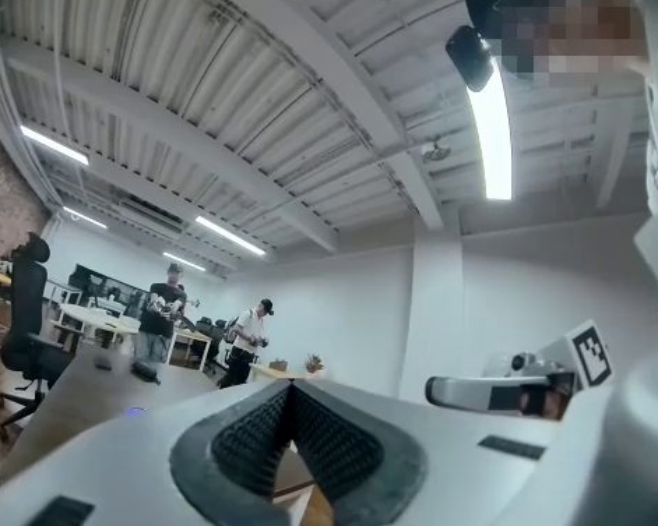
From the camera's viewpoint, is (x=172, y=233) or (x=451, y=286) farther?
(x=172, y=233)

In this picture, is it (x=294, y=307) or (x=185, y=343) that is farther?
(x=185, y=343)

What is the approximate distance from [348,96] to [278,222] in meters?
2.559

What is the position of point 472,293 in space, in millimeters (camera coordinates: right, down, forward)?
(1581, 316, 2151)

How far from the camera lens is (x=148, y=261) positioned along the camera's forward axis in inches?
163.81

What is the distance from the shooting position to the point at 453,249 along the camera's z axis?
2251mm

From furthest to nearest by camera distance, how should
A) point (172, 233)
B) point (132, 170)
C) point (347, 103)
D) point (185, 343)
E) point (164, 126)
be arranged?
point (185, 343)
point (172, 233)
point (132, 170)
point (164, 126)
point (347, 103)

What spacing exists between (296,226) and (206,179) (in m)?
1.544

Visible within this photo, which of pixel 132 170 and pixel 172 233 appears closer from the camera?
pixel 132 170

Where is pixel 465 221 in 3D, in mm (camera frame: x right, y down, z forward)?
(1685, -514, 2438)

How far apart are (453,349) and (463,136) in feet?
6.462

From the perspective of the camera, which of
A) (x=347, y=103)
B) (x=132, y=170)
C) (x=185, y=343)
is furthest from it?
(x=185, y=343)

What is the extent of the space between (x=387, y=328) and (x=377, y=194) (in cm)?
167.7

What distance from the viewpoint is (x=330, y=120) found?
5.854ft

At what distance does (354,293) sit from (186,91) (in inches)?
125.12

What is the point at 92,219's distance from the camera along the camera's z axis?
3.011 metres

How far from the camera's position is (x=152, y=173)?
2511mm

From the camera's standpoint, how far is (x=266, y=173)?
2.505m

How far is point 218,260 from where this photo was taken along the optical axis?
190.74 inches

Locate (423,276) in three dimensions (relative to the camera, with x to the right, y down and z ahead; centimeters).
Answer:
(106.5, 14.9, 233.1)

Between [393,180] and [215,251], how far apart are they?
174.39 inches

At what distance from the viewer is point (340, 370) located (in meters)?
2.733

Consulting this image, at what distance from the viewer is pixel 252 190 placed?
2381mm
